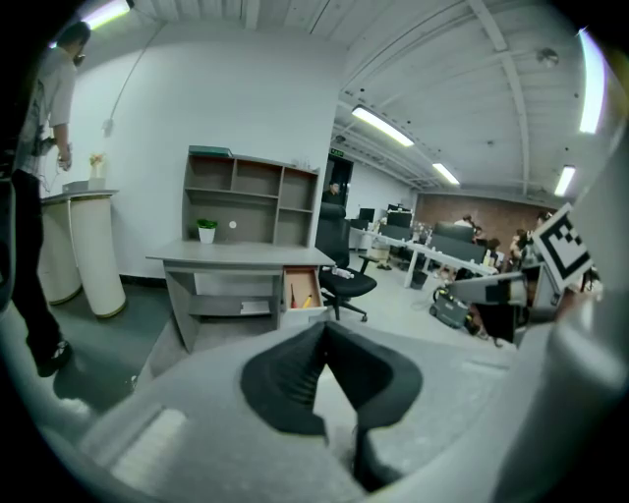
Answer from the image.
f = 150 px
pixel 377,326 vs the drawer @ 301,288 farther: pixel 377,326
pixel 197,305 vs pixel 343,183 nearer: pixel 197,305
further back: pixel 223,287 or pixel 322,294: pixel 322,294
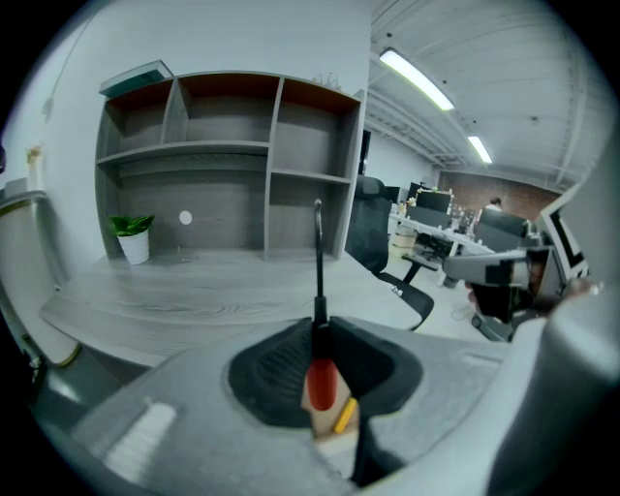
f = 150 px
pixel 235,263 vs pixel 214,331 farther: pixel 235,263
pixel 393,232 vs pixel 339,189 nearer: pixel 339,189
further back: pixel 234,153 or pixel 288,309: pixel 234,153
